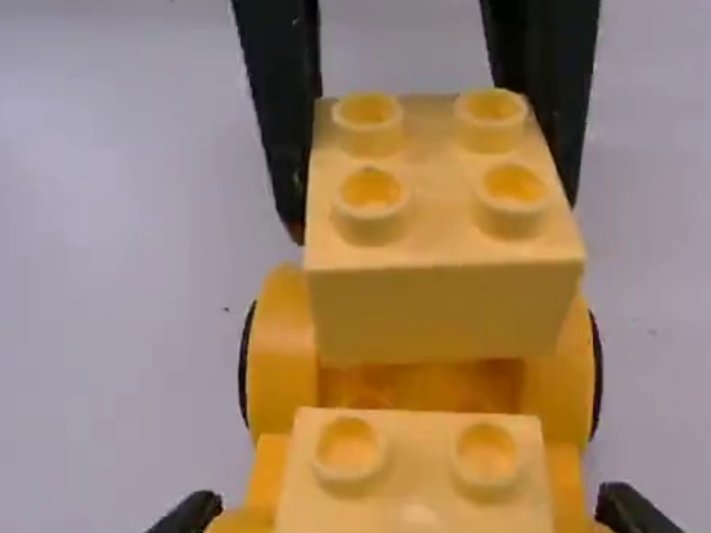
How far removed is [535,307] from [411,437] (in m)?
0.022

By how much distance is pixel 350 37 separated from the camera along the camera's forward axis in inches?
9.57

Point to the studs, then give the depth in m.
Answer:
(373, 196), 0.078 m

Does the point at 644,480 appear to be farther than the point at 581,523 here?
Yes

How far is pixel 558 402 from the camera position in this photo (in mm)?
92

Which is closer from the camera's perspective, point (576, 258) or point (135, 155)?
point (576, 258)

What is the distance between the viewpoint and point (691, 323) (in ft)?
0.429

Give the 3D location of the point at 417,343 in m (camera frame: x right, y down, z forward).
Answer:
(0.008, 0.010, 0.079)

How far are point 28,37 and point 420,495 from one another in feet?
0.874

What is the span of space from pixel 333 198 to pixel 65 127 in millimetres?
168

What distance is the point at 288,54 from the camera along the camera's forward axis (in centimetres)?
8.2

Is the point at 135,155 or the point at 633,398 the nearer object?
the point at 633,398

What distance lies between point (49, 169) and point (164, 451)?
0.369ft

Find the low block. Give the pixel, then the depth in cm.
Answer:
(409, 518), 6.5 cm

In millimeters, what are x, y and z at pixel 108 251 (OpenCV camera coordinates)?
(-64, -4, 164)

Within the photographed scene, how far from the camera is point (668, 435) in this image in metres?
0.112

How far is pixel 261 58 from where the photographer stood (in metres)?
0.082

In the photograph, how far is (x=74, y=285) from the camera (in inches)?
6.14

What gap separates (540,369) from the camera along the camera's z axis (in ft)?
0.302
